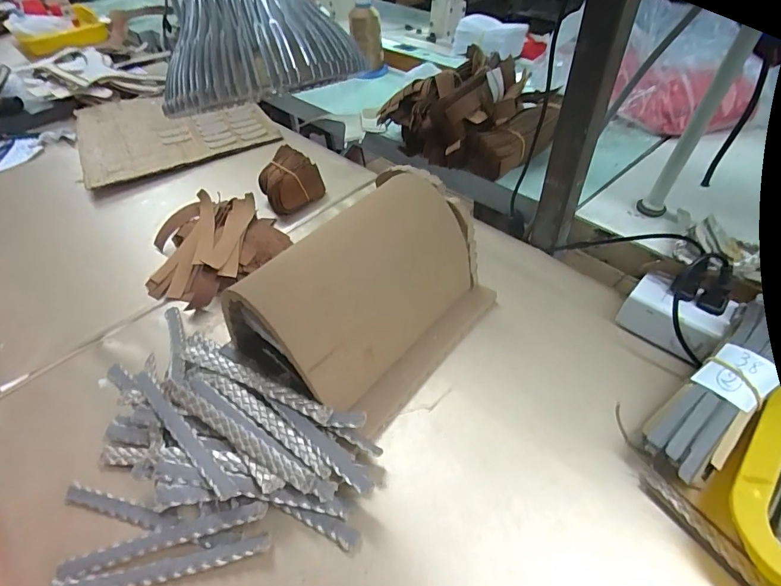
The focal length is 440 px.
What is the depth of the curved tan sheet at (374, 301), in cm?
36.7
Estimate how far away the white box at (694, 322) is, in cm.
38.8
